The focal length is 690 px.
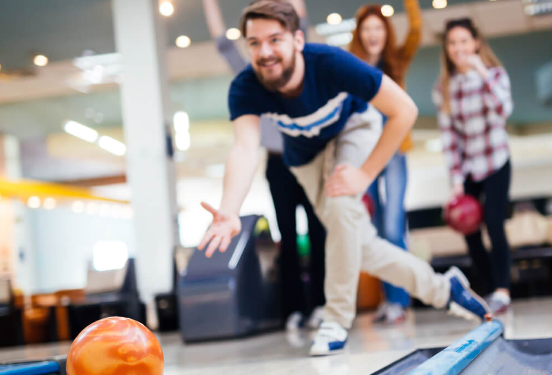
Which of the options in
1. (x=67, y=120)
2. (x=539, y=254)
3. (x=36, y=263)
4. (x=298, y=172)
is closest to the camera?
(x=298, y=172)

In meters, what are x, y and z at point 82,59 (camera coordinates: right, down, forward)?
(-2.00, -1.33, 7.42)

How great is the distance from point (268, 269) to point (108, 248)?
17.0 meters

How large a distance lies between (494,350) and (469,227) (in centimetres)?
157

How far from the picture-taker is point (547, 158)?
18971mm

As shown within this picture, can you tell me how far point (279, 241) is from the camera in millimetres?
4282

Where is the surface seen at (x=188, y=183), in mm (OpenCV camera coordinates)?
(-2207, -107, 17740)

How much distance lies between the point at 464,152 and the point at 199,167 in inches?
461

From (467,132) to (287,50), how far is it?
1564mm

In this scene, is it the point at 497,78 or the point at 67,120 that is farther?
the point at 67,120

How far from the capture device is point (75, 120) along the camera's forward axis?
429 inches

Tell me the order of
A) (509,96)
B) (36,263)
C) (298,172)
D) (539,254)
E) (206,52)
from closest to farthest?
1. (298,172)
2. (509,96)
3. (539,254)
4. (206,52)
5. (36,263)

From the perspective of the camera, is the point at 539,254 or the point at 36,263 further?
the point at 36,263

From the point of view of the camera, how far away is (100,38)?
6.68 metres

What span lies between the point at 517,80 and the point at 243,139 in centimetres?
986

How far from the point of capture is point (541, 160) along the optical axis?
19.6 m

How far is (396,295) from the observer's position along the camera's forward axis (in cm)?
364

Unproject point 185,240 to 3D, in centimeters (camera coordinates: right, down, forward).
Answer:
(-283, 166, 2188)

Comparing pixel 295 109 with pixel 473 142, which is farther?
pixel 473 142

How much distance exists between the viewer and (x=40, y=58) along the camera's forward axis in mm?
7208

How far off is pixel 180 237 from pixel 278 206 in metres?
2.00

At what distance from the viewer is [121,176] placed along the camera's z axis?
1601 centimetres

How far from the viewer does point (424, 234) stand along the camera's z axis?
503 cm
